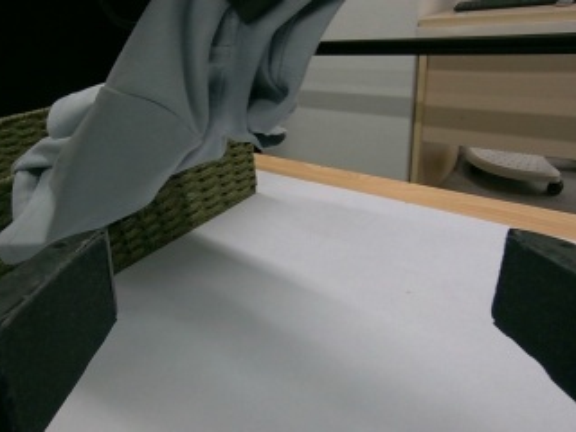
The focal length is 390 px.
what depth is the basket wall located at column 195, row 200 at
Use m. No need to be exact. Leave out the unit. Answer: 0.42
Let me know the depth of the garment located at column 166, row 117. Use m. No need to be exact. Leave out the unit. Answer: 0.23
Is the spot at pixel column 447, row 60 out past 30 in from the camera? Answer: Yes.
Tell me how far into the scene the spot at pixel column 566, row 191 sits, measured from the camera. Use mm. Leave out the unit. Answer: 1629
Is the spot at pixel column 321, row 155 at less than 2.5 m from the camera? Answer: Yes.
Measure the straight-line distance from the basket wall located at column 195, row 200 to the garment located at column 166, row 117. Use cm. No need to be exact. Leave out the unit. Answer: 20
